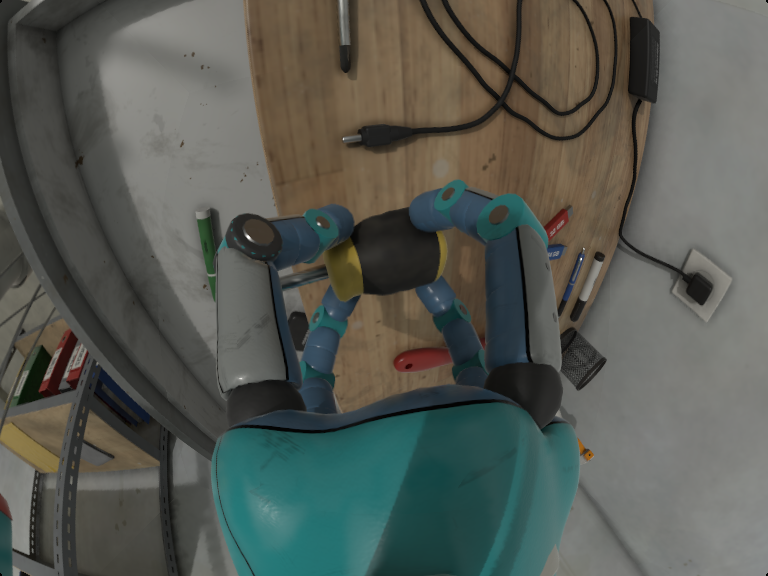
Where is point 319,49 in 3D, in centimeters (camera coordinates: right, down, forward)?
(-3.4, -12.7, 11.4)

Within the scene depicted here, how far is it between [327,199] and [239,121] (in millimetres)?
168

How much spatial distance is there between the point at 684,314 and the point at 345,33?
1.831 feet

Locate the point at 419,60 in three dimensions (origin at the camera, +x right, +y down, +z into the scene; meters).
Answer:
(0.021, -0.137, 0.135)

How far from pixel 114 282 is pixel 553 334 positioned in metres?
0.388

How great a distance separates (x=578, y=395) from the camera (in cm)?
55.2

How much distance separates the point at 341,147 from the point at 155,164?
0.224 metres

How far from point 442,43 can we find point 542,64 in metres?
0.099

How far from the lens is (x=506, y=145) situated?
0.193m

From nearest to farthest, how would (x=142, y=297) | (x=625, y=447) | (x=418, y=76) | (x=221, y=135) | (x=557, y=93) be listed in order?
(x=418, y=76), (x=557, y=93), (x=221, y=135), (x=142, y=297), (x=625, y=447)

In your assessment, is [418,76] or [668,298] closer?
[418,76]

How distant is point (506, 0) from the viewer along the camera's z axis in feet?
0.386

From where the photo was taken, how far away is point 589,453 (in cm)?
39.2

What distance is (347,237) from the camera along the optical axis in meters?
0.109

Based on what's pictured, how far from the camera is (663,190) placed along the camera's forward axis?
10.73 inches

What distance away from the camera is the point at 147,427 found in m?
0.732

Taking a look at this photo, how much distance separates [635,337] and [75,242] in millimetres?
813

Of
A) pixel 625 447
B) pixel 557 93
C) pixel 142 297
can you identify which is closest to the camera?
pixel 557 93

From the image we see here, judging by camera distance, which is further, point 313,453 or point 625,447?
point 625,447

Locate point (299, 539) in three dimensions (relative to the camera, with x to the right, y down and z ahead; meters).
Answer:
(-0.011, 0.033, 0.026)

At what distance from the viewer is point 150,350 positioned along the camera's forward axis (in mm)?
277

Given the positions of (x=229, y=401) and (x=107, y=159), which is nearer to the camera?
(x=229, y=401)

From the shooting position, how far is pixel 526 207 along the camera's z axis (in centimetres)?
6.1
